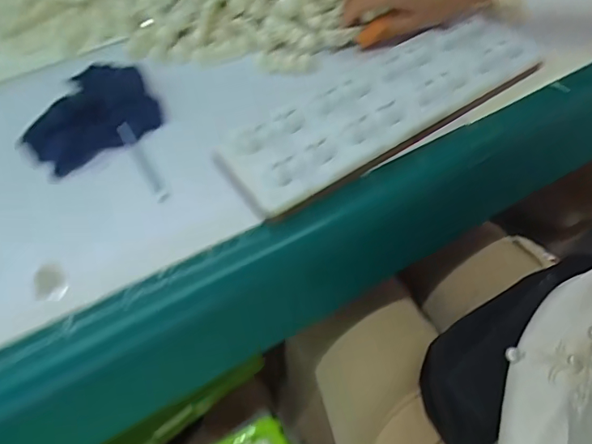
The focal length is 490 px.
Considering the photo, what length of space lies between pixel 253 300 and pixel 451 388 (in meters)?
0.165

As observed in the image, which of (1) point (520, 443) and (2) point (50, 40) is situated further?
(2) point (50, 40)

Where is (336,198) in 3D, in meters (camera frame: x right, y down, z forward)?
(0.033, -0.019, 0.396)

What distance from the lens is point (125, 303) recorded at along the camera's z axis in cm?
35.9

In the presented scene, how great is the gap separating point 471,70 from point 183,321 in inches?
13.18

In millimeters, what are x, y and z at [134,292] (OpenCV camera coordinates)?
(-116, 51, 361)

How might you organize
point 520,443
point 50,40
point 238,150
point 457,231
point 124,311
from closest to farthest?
1. point 520,443
2. point 124,311
3. point 238,150
4. point 457,231
5. point 50,40

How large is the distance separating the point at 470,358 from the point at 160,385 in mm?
233

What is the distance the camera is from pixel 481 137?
1.395ft

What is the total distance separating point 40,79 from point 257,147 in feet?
0.837

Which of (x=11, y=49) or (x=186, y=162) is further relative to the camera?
(x=11, y=49)

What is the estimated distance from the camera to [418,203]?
0.424 m

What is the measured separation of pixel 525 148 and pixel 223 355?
331 mm

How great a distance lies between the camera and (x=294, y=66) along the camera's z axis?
0.494 m

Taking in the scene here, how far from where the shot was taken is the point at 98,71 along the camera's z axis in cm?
50.2

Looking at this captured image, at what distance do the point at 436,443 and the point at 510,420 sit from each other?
101 millimetres

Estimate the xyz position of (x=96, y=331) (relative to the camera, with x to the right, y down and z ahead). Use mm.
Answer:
(-141, 78, 354)

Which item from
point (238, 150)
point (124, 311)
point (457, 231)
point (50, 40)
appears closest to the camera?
point (124, 311)

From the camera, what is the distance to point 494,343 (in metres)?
0.348

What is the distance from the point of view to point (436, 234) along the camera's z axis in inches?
17.70

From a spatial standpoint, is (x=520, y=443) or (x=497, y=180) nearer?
(x=520, y=443)

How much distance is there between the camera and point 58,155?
0.442 meters

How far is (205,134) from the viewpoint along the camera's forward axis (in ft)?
1.424
